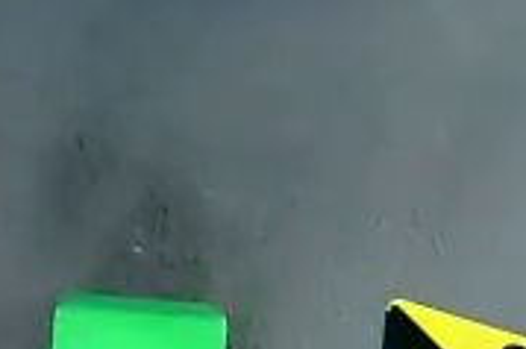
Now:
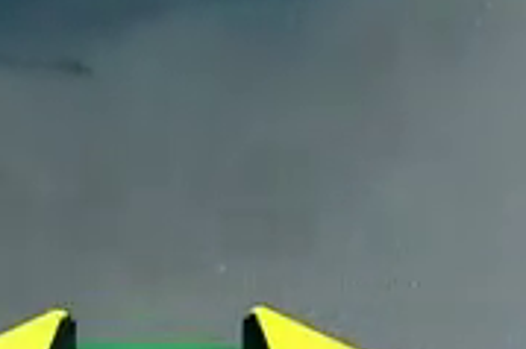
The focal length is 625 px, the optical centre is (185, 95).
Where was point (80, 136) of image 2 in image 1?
[81, 45]
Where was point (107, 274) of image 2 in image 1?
[99, 199]
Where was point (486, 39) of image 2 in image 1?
out of view
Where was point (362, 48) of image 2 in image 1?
out of view
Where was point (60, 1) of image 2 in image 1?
out of view
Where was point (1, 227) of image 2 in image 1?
out of view
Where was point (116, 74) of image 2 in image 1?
out of view
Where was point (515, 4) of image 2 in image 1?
out of view
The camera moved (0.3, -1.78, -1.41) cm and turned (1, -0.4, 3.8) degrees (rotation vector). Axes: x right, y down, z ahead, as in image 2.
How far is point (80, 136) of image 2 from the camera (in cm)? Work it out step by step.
Match in image 1: (81, 45)
Lens distortion: small
With the camera's turn undone = (81, 45) rotated by (-1, 0.4, -3.8) degrees = (83, 63)
Shift in y = 63 - 136 = -73 px
Pixels from centre = 63 - 95 = -32 px
Depth = (focal length · move down - pixels from centre · move ahead) / shift = (625 · (-1.78) - (-32) · (-1.41)) / (-73) = (-1112.5 - 45.12) / (-73) = -1157.62 / (-73) = 15.9 cm
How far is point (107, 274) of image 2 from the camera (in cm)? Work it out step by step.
Match in image 1: (99, 199)
Lens distortion: too large to triangulate
Estimated depth ≈ 14.6 cm
